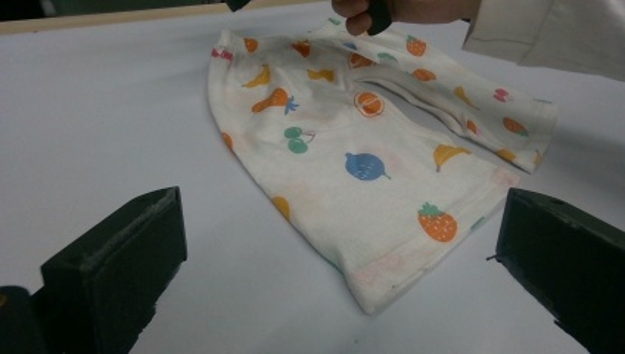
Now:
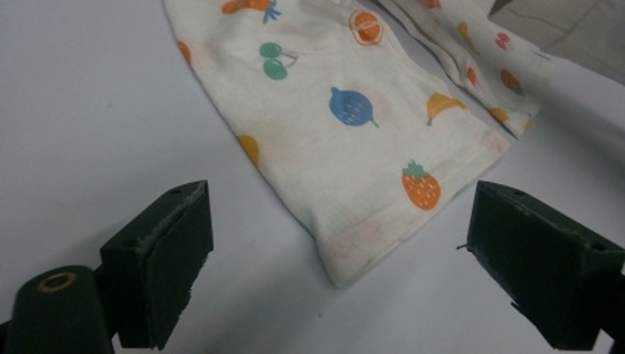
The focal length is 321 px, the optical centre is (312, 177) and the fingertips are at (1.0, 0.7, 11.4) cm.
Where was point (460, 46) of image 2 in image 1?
[457, 105]
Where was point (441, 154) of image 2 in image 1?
[453, 194]
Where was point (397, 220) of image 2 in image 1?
[417, 252]
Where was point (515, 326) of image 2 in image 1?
[565, 347]
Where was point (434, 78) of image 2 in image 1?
[436, 134]
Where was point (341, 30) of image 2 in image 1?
[348, 109]
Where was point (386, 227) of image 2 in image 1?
[407, 259]
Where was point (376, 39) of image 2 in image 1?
[379, 110]
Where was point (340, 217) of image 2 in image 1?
[363, 253]
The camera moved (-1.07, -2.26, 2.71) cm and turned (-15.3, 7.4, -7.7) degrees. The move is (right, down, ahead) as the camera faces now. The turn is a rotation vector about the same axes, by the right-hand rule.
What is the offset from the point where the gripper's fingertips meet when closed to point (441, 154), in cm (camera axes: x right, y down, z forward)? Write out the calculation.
Match in image 1: (453, 194)
Lens distortion: small
Without the rotation = (453, 194) rotated by (15.3, -7.4, 7.7) degrees = (410, 124)
Parallax in x = 410 - 441 = -31 px
Pixels from centre = 410 - 312 = 98 px
Depth = (focal length · move right - pixels from centre · move ahead) / parallax = (321 · (-1.07) - 98 · 2.71) / (-31) = (-343.47 - 265.58) / (-31) = -609.05 / (-31) = 19.6 cm
Right of the camera = (x - centre x) · depth / focal length = (441 - 312) · 19.6 / 321 = 7.9 cm
Down from the camera = (y - centre y) · depth / focal length = (154 - 177) · 19.6 / 321 = -1.4 cm
Offset = (right, down, depth) - fingertips = (7.9, -1.4, 19.6) - (1.0, 0.7, 11.4) = (6.9, -2.1, 8.2) cm
Between the fingers? no
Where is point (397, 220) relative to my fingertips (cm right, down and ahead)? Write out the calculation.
Match in image 1: (417, 252)
Lens distortion: small
Without the rotation = (417, 252) rotated by (15.3, -7.4, 7.7) degrees = (366, 174)
Parallax in y = 174 - 220 = -46 px
Pixels from centre = 174 - 177 = -3 px
Depth = (focal length · move down - pixels from centre · move ahead) / parallax = (321 · (-2.26) - (-3) · 2.71) / (-46) = (-725.46 - (-8.13)) / (-46) = -717.33 / (-46) = 15.6 cm
Right of the camera = (x - centre x) · depth / focal length = (397 - 312) · 15.6 / 321 = 4.1 cm
Down from the camera = (y - centre y) · depth / focal length = (220 - 177) · 15.6 / 321 = 2.1 cm
Offset = (right, down, depth) - fingertips = (4.1, 2.1, 15.6) - (1.0, 0.7, 11.4) = (3.1, 1.4, 4.2) cm
Between the fingers? no
